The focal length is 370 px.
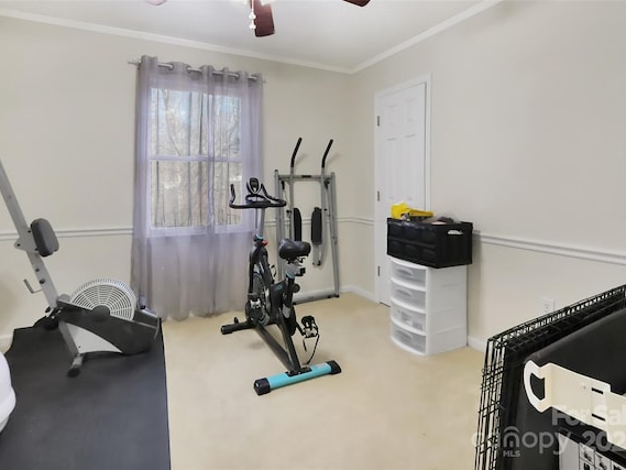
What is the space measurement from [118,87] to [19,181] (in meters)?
1.05

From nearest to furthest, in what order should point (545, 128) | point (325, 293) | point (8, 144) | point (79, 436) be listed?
1. point (79, 436)
2. point (545, 128)
3. point (8, 144)
4. point (325, 293)

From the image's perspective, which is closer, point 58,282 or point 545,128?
point 545,128

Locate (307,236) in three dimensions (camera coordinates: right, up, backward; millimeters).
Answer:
(-58, -12, -3945)

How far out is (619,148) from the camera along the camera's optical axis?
1.91 metres

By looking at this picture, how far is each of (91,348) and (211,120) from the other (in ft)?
6.72

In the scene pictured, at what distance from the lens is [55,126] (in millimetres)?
2867

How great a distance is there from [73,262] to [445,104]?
10.7 ft

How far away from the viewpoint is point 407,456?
5.42 feet

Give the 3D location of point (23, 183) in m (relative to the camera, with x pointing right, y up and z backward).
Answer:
(-2.22, 0.40, -2.82)

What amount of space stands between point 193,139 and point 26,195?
133 centimetres

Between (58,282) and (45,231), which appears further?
(58,282)

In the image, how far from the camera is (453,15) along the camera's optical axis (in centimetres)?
273

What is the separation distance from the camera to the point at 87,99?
9.65 ft

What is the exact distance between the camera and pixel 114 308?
2.69m

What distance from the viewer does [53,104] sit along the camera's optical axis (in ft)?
9.34

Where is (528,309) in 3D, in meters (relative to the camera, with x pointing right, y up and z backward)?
(1.40, -0.49, -2.39)

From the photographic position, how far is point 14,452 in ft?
5.59

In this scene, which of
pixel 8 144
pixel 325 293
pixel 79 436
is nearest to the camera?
pixel 79 436

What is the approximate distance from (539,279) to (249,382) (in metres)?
1.94

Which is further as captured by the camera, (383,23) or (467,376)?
(383,23)

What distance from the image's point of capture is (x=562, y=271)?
2.19 metres

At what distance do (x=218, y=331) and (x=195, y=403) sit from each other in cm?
103
